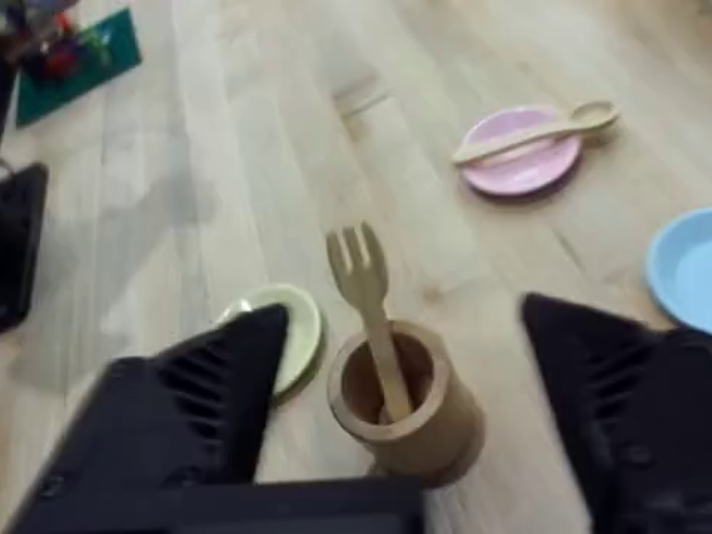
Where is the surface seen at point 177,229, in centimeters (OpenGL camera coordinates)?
(-14.1, 3.0, -44.6)

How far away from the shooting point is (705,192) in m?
0.298

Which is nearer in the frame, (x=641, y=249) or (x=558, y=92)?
(x=641, y=249)

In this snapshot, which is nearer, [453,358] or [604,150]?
[453,358]

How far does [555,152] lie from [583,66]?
95 mm

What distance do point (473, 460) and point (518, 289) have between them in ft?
0.325

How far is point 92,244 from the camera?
0.473 m

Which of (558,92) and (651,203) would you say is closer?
(651,203)

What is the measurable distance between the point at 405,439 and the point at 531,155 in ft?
0.698

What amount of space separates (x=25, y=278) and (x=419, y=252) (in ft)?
1.078

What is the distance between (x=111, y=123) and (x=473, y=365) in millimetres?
466

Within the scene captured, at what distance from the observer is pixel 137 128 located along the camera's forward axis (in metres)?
0.554

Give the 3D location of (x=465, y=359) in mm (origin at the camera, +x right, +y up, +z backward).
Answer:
(60, -51, -296)

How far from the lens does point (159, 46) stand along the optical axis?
63.9 centimetres

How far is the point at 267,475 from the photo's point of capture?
302 mm

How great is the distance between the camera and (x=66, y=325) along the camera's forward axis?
16.88 inches

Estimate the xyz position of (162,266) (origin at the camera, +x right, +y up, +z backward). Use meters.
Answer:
(-0.146, 0.001, -0.427)

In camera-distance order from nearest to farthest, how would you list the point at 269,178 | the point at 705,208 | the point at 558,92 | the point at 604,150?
the point at 705,208 < the point at 604,150 < the point at 558,92 < the point at 269,178

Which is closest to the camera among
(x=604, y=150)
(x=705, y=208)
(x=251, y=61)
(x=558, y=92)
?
(x=705, y=208)

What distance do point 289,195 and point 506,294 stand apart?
192 millimetres

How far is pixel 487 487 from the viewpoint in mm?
257

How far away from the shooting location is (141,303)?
0.413 metres

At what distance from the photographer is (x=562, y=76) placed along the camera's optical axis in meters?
0.390
